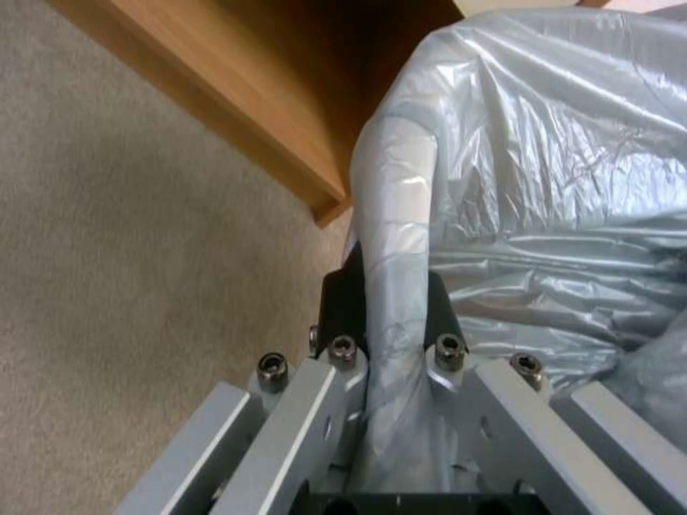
Please report how much more distance separates the camera from the spot at <313, 30> than from the spot at <129, 265>. Use cm.
13.2
Find the distance between the spot at <303, 315> and the spot at <129, 265>. Use cm.
19.4
Figure out the depth difference between the spot at <235, 375> and the closer spot at <126, 449>
Use cm.
7.3
Let me know the depth of the spot at <303, 315>. Use cm.
43.8
